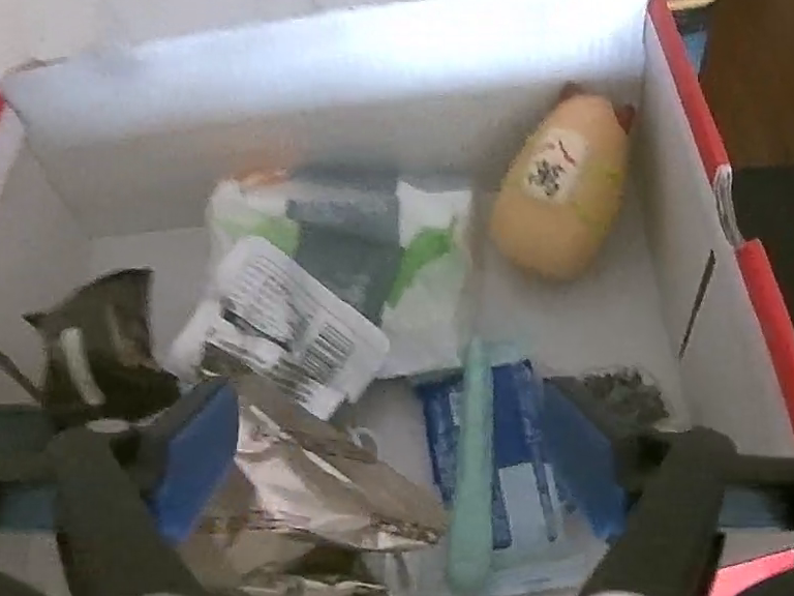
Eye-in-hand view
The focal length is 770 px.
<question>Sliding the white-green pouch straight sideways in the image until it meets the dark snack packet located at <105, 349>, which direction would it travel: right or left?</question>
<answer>left</answer>
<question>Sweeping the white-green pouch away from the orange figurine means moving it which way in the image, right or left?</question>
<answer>left</answer>
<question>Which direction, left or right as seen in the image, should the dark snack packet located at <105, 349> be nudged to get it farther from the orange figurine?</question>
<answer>left</answer>
